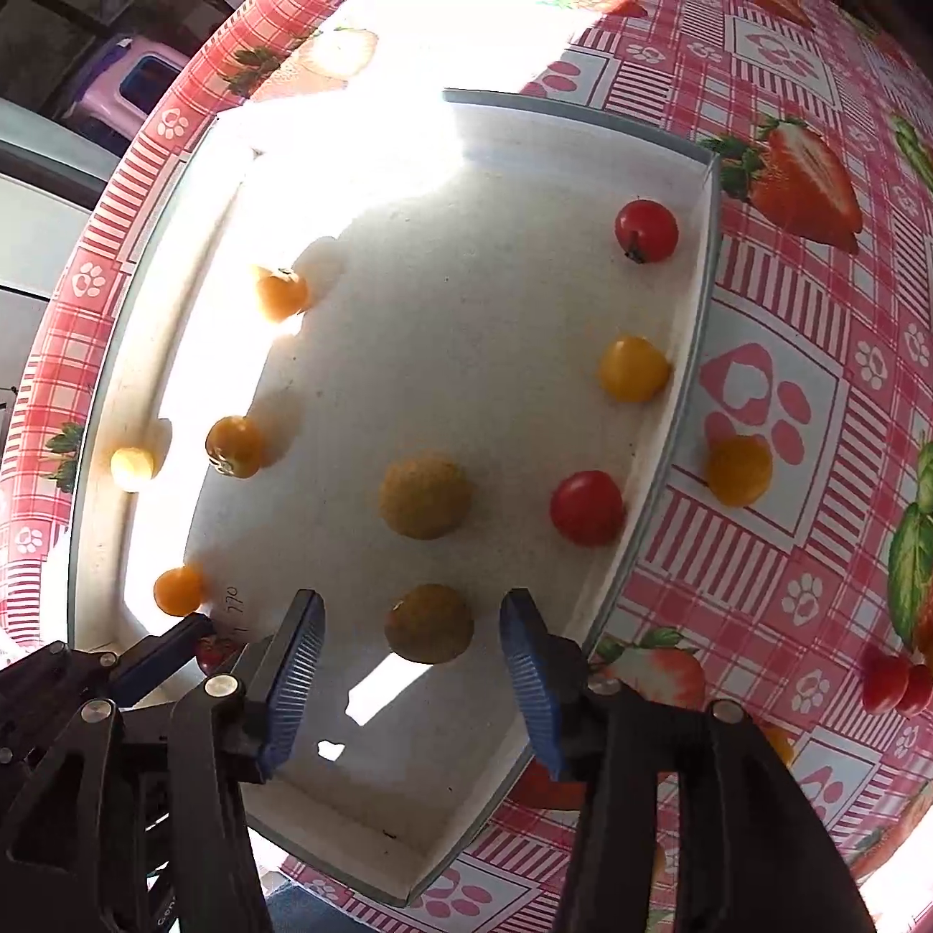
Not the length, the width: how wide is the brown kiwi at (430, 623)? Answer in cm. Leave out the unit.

2.7

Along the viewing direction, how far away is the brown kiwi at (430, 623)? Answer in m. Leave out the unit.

0.126

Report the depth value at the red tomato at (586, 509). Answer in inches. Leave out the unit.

4.5

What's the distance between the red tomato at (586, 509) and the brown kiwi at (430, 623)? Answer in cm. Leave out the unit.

5.5

